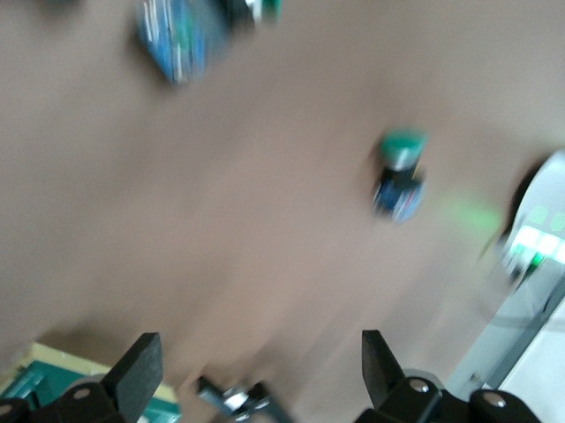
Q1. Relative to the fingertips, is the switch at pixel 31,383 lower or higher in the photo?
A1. In the photo, the switch at pixel 31,383 appears lower than the fingertips.

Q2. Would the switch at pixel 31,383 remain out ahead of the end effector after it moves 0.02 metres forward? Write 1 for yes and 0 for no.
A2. 1

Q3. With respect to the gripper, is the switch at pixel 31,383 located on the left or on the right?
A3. Left, I think.

